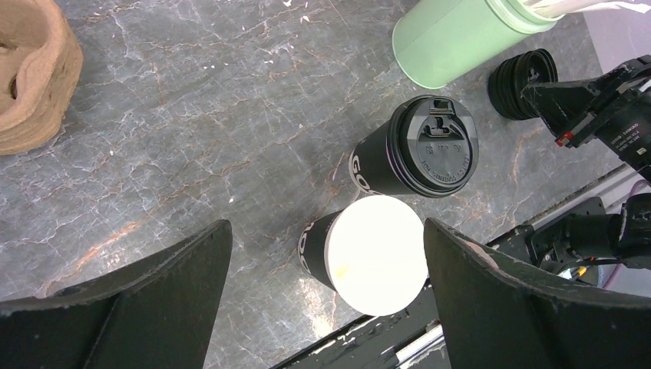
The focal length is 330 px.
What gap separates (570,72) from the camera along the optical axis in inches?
22.94

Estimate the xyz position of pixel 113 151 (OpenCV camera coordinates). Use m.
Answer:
(-0.185, -0.029, 0.280)

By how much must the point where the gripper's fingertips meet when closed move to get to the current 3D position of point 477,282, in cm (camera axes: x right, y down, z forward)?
(4.4, 0.9, -5.6)

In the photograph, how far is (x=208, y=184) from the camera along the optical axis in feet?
1.012

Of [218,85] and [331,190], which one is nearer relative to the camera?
[218,85]

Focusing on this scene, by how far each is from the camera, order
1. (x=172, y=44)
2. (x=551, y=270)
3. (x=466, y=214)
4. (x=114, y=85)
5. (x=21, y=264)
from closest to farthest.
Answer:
(x=21, y=264) → (x=114, y=85) → (x=172, y=44) → (x=466, y=214) → (x=551, y=270)

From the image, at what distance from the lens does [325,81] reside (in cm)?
37.4

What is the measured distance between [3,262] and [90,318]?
269 millimetres

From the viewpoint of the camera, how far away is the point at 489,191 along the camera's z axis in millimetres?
457

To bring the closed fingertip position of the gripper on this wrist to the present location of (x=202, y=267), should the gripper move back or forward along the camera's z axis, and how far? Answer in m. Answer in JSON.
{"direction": "back", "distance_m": 0.037}

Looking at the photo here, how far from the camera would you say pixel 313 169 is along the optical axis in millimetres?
354

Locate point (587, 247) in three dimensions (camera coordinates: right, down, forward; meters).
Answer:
(0.366, 0.088, 0.467)

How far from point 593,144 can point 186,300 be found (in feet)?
2.321

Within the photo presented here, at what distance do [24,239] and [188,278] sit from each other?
239 millimetres

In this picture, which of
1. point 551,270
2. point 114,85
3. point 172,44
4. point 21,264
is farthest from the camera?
point 551,270

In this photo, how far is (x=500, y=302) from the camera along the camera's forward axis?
3.21 inches

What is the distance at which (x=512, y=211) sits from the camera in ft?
1.545

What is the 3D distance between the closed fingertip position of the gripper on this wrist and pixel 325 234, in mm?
99

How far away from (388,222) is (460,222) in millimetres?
215

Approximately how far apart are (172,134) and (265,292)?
171 mm

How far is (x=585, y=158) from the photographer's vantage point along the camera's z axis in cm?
56.5

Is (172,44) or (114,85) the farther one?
(172,44)

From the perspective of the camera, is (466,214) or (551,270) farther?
(551,270)

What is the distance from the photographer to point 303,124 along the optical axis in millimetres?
356

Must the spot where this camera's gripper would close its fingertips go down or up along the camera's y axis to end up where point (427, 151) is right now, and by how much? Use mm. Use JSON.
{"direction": "up", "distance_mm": 47}

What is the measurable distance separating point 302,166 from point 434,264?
0.235m

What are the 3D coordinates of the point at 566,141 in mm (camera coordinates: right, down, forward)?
(271, -51, 378)
